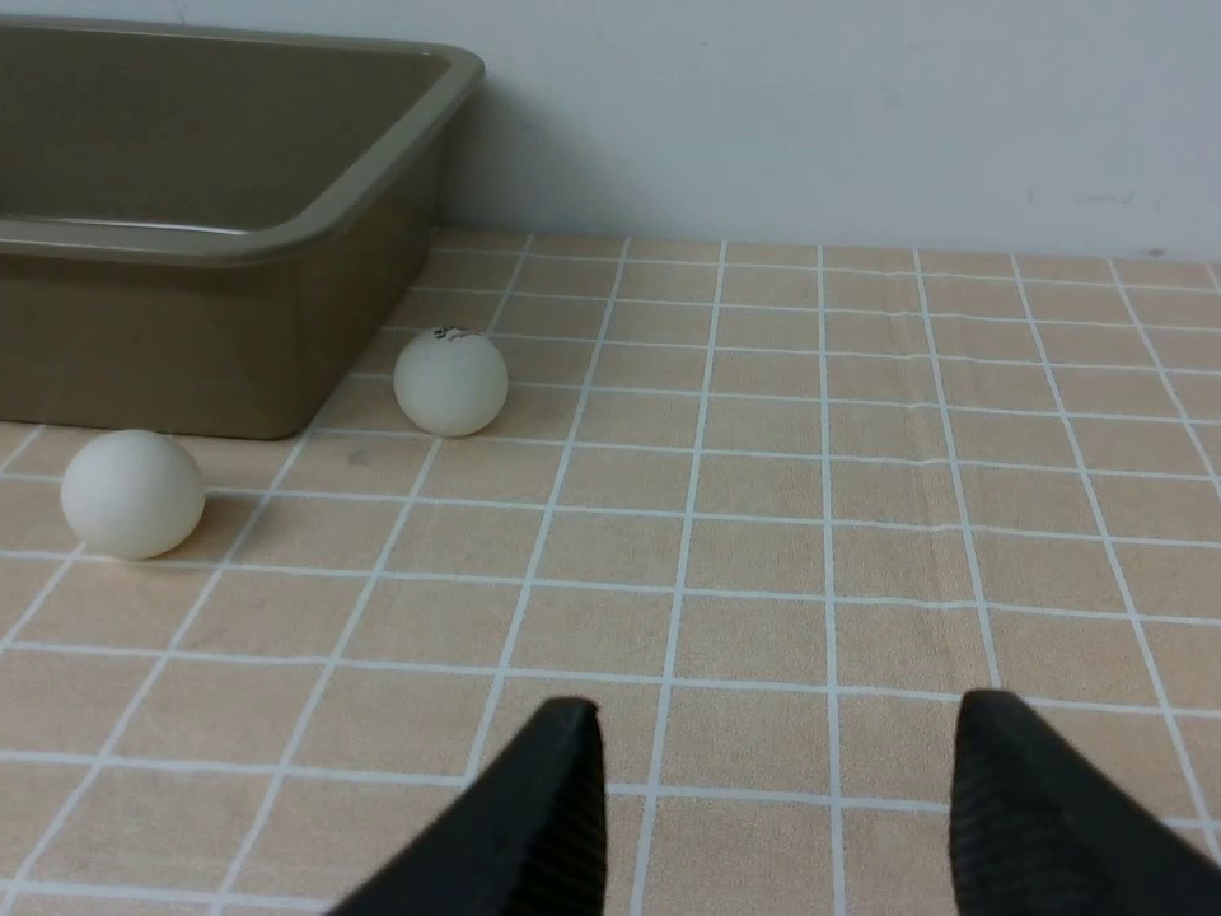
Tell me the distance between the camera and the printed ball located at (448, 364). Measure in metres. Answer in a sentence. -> The depth is 0.407 meters.
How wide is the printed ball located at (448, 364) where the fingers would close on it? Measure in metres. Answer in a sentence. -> It's about 0.039 meters across.
